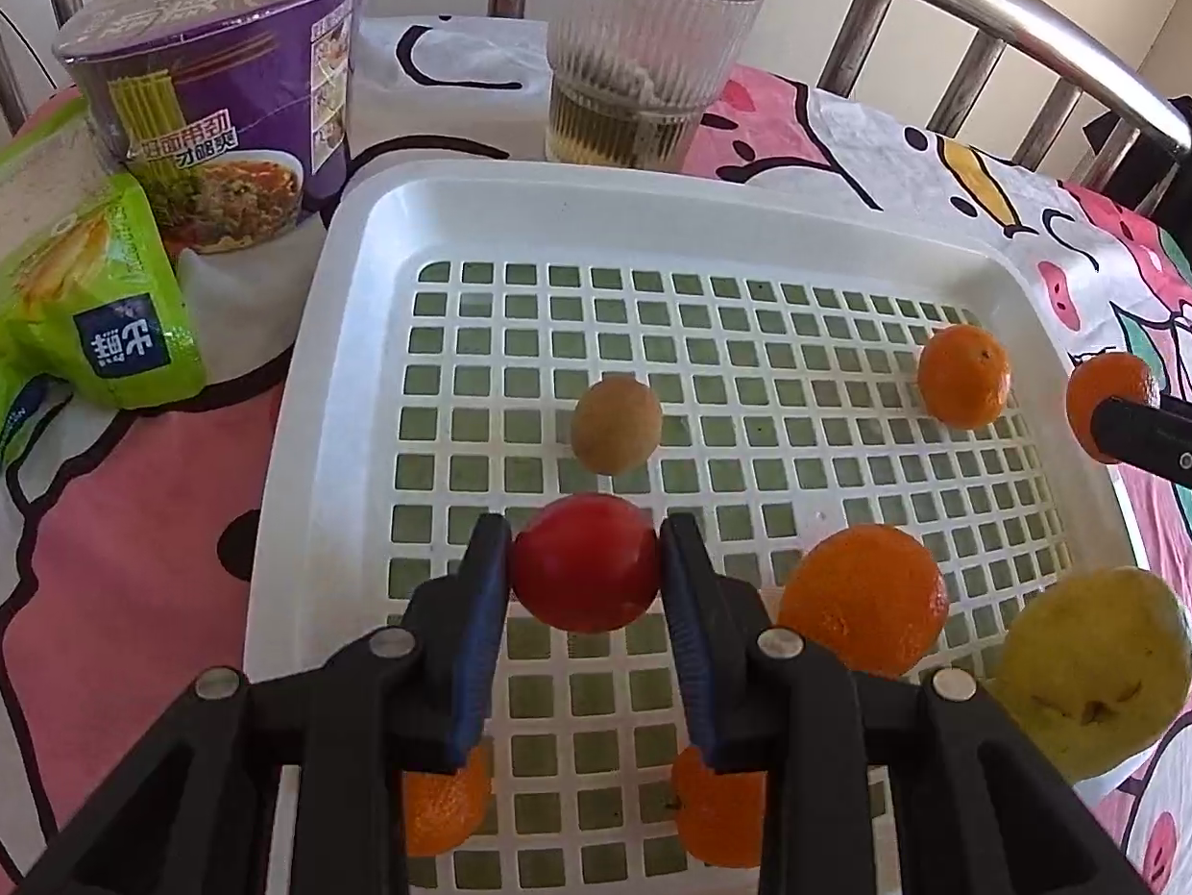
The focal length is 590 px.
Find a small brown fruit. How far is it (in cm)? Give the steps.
Pixel: (616, 426)
Edge pixels: (581, 460), (651, 390)
Apparent size = √((651 − 581)² + (460 − 390)²) = 99 px
Physical size ≈ 2.8 cm
Distance = focal length × physical size ÷ apparent size = 590 × 2.8 ÷ 99 = 16.7 cm
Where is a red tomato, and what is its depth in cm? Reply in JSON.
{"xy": [583, 568], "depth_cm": 10.5}
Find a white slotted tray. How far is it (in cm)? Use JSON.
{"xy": [472, 295], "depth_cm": 20.3}
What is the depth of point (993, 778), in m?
0.05
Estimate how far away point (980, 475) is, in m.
0.20
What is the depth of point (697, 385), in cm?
19.6
